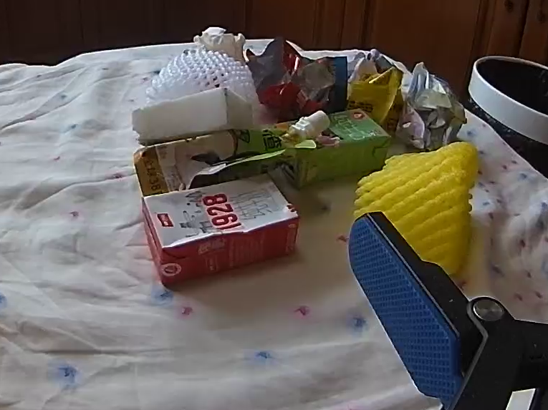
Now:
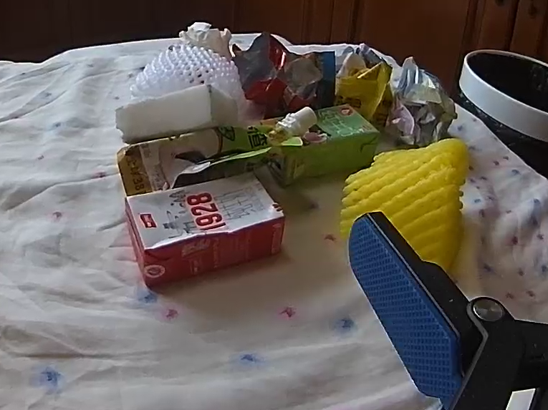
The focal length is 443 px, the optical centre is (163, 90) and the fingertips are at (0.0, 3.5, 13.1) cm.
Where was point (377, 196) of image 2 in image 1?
[389, 197]
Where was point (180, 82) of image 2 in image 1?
[196, 86]
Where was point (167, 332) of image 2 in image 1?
[182, 329]
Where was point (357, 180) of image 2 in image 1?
[369, 182]
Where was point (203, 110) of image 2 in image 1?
[219, 113]
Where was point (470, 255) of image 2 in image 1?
[480, 257]
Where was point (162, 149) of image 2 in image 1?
[179, 151]
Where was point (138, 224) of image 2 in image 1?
[155, 223]
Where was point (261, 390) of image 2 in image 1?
[275, 386]
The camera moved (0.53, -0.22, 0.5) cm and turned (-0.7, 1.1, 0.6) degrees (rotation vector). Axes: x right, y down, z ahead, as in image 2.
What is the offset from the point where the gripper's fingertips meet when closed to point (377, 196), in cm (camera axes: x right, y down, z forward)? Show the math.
In image 1: (389, 197)
Lens distortion: too large to triangulate
Depth by eye ≈ 22.2 cm
Right of the camera ≈ 12.0 cm
Down from the camera ≈ 5.9 cm
From the fingertips = (right, down, depth) - fingertips = (12.0, 5.9, 22.2) - (0.0, 3.5, 13.1) = (12.0, 2.4, 9.1) cm
If I closed now, would that point be between the fingertips? no
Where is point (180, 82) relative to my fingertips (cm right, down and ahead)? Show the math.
In image 1: (196, 86)
Lens distortion: small
Corrected for the turn = (196, 86) rotated by (0.7, -1.1, -0.6) degrees = (187, 80)
Shift in x = 187 - 180 = 7 px, too small to triangulate
Depth by eye ≈ 33.4 cm
Right of the camera = (x - centre x) * depth / focal length = (180 - 163) * 33.4 / 443 = 1.3 cm
Down from the camera = (y - centre y) * depth / focal length = (82 - 90) * 33.4 / 443 = -0.6 cm
From the fingertips = (right, down, depth) - fingertips = (1.3, -0.6, 33.4) - (0.0, 3.5, 13.1) = (1.3, -4.1, 20.3) cm
If I closed now, would that point be between the fingertips? no
